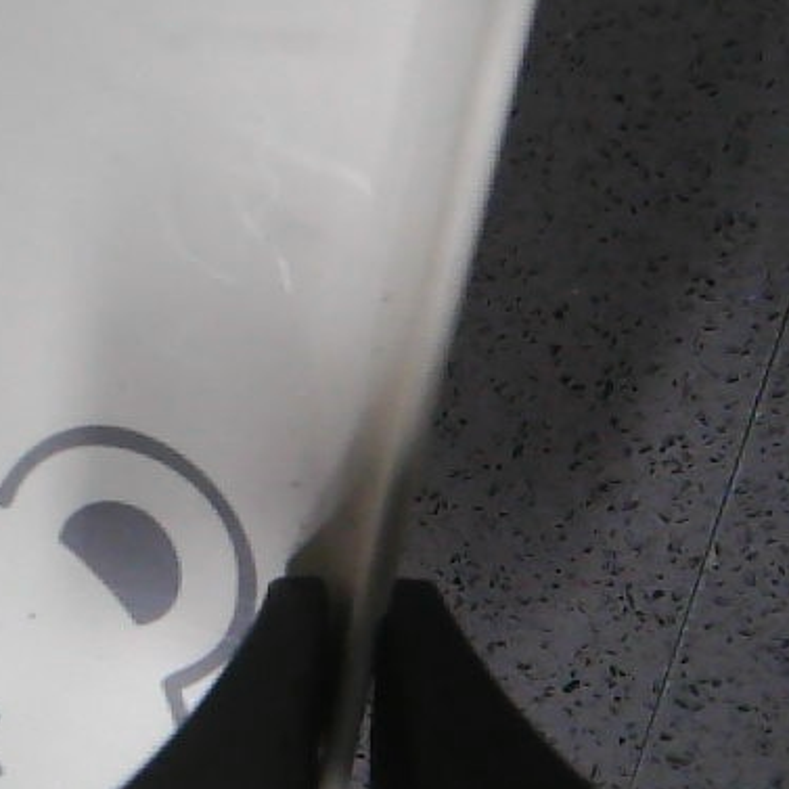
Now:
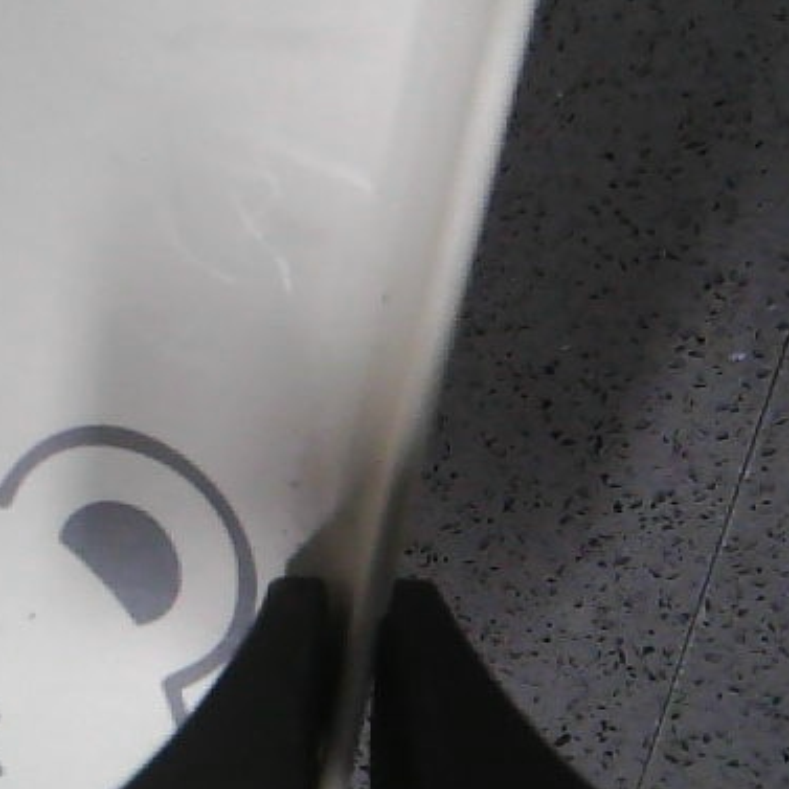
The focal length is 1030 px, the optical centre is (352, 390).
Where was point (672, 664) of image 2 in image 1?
[682, 608]
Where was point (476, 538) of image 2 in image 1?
[484, 485]
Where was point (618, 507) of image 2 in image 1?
[628, 451]
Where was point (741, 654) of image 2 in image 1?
[751, 597]
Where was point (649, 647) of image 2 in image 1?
[659, 592]
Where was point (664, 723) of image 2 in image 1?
[673, 667]
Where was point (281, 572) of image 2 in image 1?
moved
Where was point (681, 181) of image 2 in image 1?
[691, 122]
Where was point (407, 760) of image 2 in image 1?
on the gripper
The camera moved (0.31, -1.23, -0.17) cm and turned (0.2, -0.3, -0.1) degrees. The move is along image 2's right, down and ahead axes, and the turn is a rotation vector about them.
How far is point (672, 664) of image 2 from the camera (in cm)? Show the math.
Same point in image 1: (682, 608)
Lens distortion: small
With the camera's turn undone = (682, 608) rotated by (-0.2, 0.3, 0.1) degrees = (688, 613)
Disparity in y = 613 - 664 = -51 px
Pixels from centre = 613 - 390 = 223 px
Depth = (focal length × move down - pixels from centre × move ahead) / disparity = (1030 × (-1.23) - 223 × (-0.17)) / (-51) = (-1266.9 - (-37.91)) / (-51) = -1228.99 / (-51) = 24.1 cm
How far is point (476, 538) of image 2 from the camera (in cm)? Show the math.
Same point in image 1: (484, 485)
Lens distortion: small
With the camera's turn undone = (484, 485) rotated by (-0.2, 0.3, 0.1) degrees = (489, 489)
Disparity in y = 489 - 538 = -49 px
Pixels from centre = 489 - 390 = 99 px
Depth = (focal length × move down - pixels from centre × move ahead) / disparity = (1030 × (-1.23) - 99 × (-0.17)) / (-49) = (-1266.9 - (-16.83)) / (-49) = -1250.07 / (-49) = 25.5 cm
